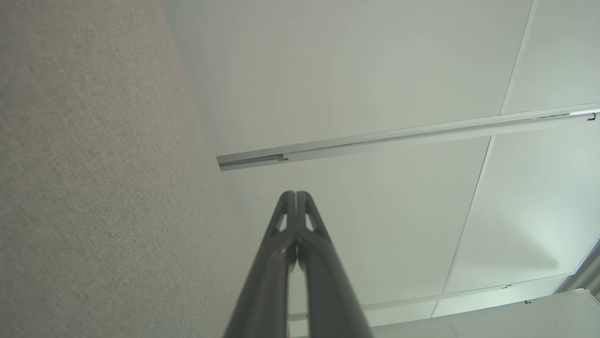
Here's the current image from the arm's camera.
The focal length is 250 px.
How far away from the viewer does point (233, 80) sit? about 23.7 in
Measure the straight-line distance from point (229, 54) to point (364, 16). about 12.4 in
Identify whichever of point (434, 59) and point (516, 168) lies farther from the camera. point (516, 168)
